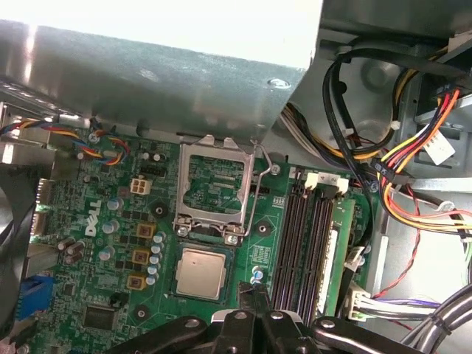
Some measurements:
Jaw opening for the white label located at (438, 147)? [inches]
Looks like 0.5 in.
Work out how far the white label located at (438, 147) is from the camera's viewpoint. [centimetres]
It's about 17.6 cm away.
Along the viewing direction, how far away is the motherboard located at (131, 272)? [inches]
Depth: 8.2 in.
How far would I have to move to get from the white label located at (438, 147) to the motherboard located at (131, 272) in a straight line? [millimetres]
~219 mm
